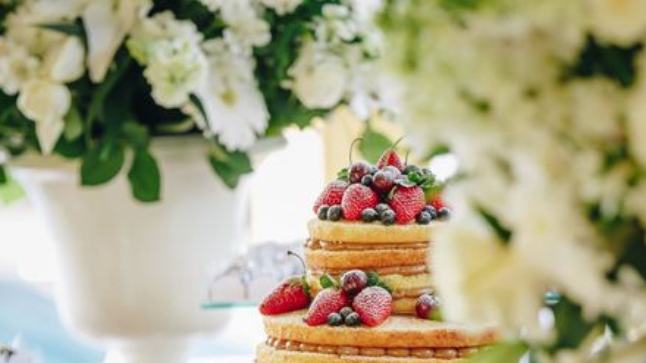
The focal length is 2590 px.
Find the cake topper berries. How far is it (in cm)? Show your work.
Pixel: (383, 193)
Edges: (319, 194), (441, 193)
Apparent size = sqrt((441 - 319)^2 + (194 - 193)^2) = 122 px
Actual size: about 10.5 cm
Depth = focal length * actual size / apparent size = 2590 * 10.5 / 122 = 222.9 cm
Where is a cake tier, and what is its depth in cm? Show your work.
Pixel: (373, 254)
Edges: (307, 240), (427, 268)
Apparent size = sqrt((427 - 307)^2 + (268 - 240)^2) = 123 px
Actual size: about 10.6 cm
Depth = focal length * actual size / apparent size = 2590 * 10.6 / 123 = 223.2 cm
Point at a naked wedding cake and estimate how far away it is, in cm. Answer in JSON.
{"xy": [378, 353], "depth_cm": 218.1}
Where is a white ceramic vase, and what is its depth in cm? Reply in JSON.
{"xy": [140, 284], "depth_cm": 280.4}
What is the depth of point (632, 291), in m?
1.575
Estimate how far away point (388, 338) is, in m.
2.171
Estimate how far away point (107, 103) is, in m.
2.602
